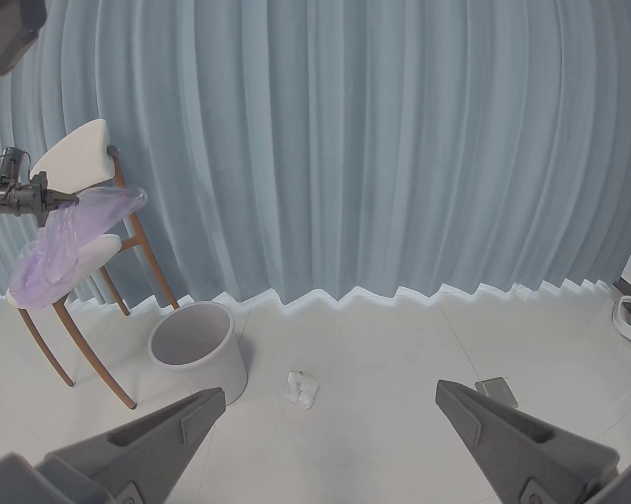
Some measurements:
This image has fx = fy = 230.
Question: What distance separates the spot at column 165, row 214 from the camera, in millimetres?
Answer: 722 millimetres

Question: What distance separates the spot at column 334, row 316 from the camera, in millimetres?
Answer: 844 millimetres

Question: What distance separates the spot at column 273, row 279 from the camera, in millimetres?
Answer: 911 millimetres

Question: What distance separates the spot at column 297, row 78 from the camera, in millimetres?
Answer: 593 millimetres

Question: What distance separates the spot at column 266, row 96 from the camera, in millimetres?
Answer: 568 millimetres

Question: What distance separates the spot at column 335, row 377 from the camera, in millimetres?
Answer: 619 millimetres

